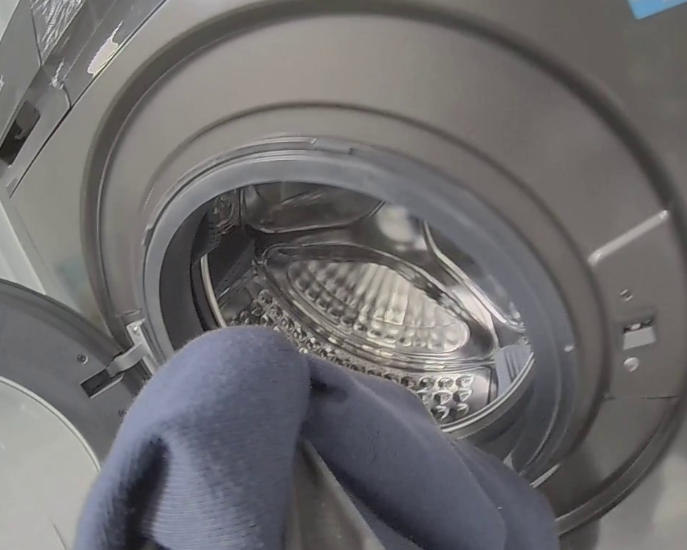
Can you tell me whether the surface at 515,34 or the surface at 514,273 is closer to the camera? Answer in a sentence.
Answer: Looking at the surface at 515,34 and the surface at 514,273, the camera sits closer to the surface at 515,34.
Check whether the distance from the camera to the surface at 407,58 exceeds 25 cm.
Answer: no
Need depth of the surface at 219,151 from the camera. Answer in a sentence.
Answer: Along the camera's viewing axis, the surface at 219,151 is 20.7 cm out.
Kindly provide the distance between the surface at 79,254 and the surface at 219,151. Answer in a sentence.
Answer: distance from the surface at 79,254 to the surface at 219,151 is roughly 21.2 cm
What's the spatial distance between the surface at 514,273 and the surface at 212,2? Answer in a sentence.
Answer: The straight-line distance between the surface at 514,273 and the surface at 212,2 is 19.9 cm.
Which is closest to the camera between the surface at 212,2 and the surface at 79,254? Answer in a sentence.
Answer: Between the surface at 79,254 and the surface at 212,2, the nearer to the camera turns out to be the surface at 212,2.
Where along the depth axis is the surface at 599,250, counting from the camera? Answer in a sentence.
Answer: The surface at 599,250 has a depth from the camera of 16.5 cm.
